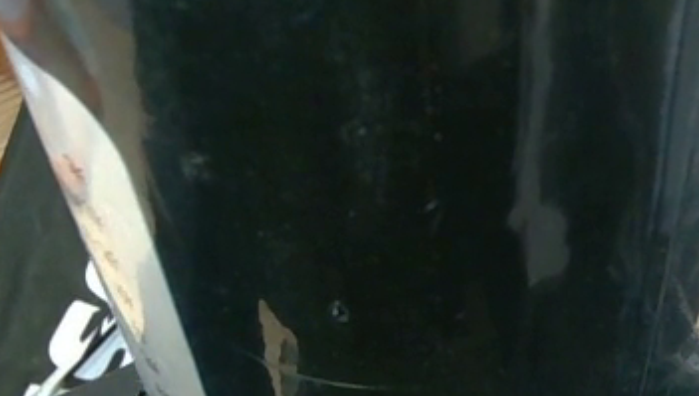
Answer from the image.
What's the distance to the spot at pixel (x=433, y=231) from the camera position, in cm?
Approx. 5.6 centimeters
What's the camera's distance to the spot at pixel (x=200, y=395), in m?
Approx. 0.076 meters
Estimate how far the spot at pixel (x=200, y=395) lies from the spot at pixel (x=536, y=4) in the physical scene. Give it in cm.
Approx. 4.6 centimeters
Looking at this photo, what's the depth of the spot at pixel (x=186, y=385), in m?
Approx. 0.077 meters
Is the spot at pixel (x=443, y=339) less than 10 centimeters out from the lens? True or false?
True
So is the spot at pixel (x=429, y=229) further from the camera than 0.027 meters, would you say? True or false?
True
